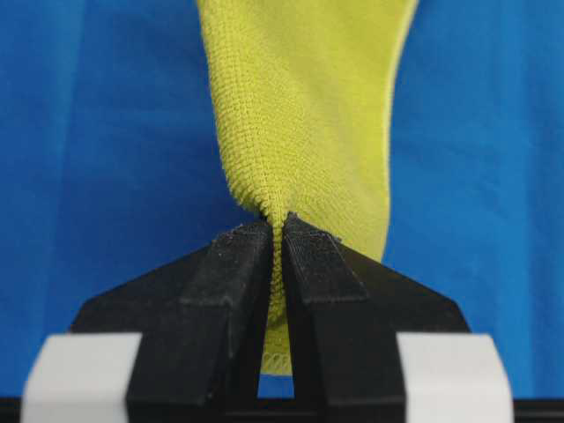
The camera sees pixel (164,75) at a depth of 0.260 m.
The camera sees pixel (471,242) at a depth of 0.244 m.
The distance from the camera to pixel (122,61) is 0.264 m.
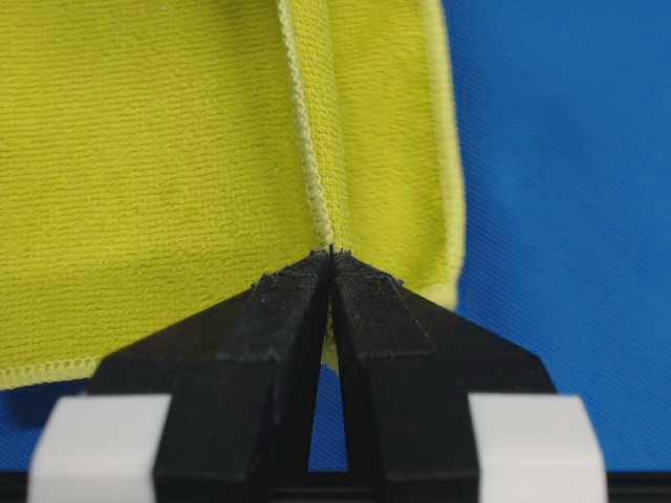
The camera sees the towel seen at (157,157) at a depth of 0.182 m.
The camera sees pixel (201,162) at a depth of 0.181 m.
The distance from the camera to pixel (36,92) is 0.185 m.
